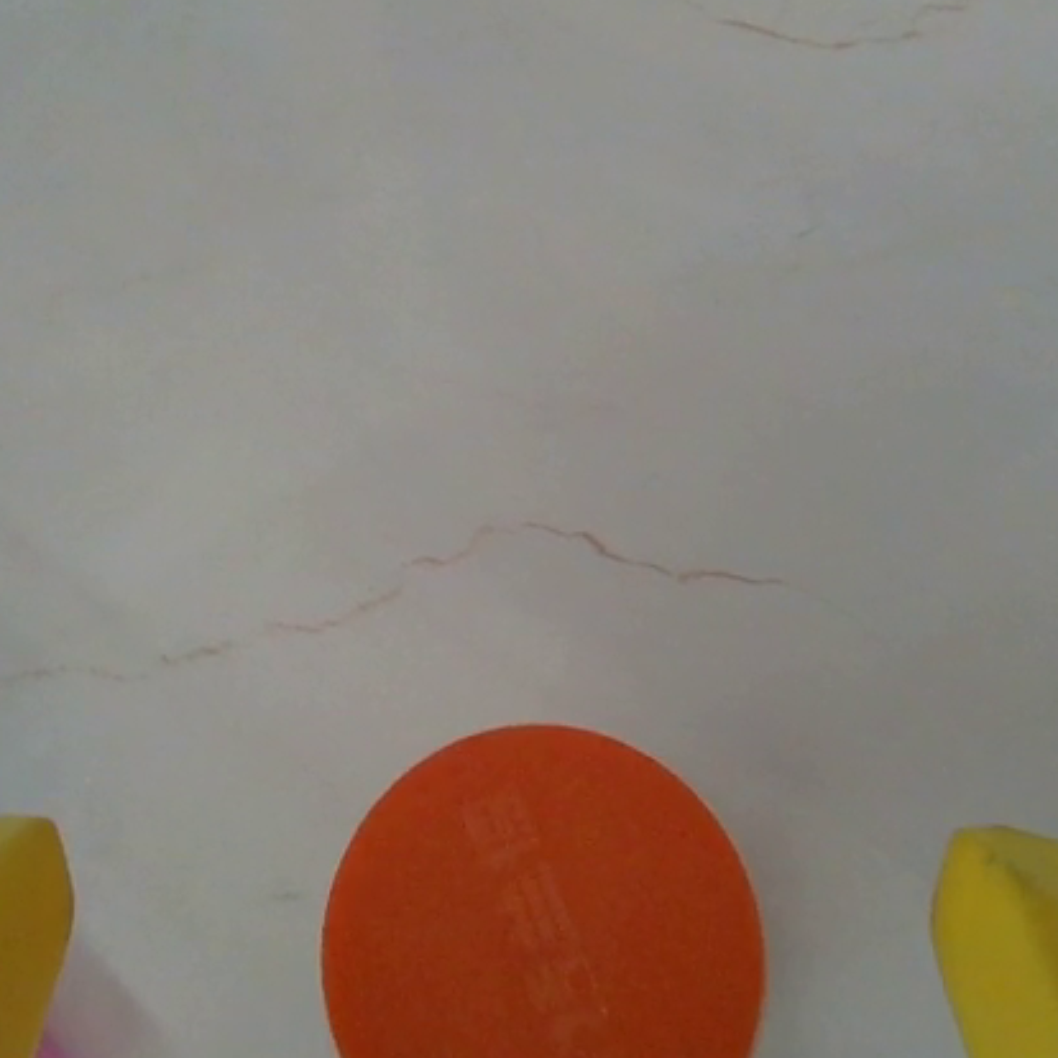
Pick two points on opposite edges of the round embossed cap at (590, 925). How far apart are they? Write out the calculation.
Physical size: about 4.9 cm
Endpoints: (325, 925), (760, 925)
Apparent size = 760 - 325 = 435 px
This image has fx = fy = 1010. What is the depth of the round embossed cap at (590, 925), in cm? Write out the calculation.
Depth = focal length * physical size / apparent size = 1010 * 4.9 / 435 = 11.4 cm
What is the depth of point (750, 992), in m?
0.106
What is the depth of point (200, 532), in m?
0.258
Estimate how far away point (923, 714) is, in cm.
21.9
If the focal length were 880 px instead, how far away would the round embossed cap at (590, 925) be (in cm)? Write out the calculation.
Depth = focal length * physical size / apparent size = 880 * 4.9 / 435 = 9.9 cm
